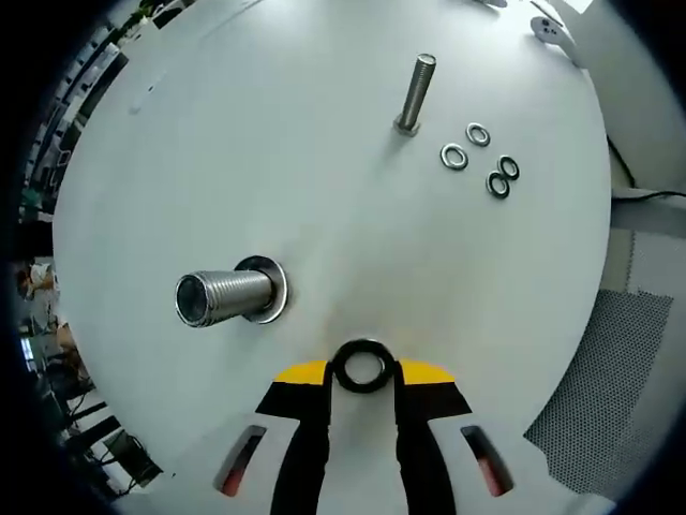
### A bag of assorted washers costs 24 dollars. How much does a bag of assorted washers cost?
24 dollars

### Tell me the distance from the viewpoint to the thin bolt @ x=416, y=94. Report lengths in mm. Reply in plain English.
Somewhere near 87 mm.

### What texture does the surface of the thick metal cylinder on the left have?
It is covered in fine ridges of screw thread.

### Report the depth value at the white table @ x=214, y=140. Report lengths in mm. Reply in plain English.
The depth is 127 mm.

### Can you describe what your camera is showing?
My gripper with yellow-tipped jaws is holding a dark ring above a white table, where two threaded metal pieces stand and several small rings lie.

### Camera distance of the thick threaded steel stud @ x=223, y=296 (mm)? Reply in plain English.
Estimated at 68 mm.

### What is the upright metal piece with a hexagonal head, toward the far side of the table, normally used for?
Fastening parts together

### Tell me the distance from the viewpoint to point x=449, y=113. Report lengths in mm. Reply in plain English.
Depth: 125 mm.

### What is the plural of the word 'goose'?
Geese

